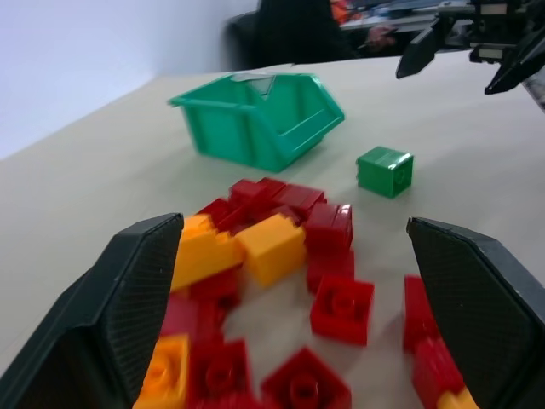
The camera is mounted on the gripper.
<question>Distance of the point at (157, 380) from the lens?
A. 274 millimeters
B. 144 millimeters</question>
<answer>B</answer>
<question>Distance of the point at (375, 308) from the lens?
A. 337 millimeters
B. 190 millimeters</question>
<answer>B</answer>
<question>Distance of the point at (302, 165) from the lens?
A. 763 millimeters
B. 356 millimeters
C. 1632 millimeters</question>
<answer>B</answer>
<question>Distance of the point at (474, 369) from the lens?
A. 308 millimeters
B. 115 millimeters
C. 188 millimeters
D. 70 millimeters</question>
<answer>D</answer>
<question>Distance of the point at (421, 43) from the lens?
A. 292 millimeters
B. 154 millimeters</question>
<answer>A</answer>
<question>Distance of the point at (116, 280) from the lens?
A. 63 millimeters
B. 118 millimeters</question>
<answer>A</answer>
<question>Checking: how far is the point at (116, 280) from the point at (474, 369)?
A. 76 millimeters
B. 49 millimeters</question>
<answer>A</answer>
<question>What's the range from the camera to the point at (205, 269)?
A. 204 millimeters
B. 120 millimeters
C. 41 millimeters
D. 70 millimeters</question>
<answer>A</answer>
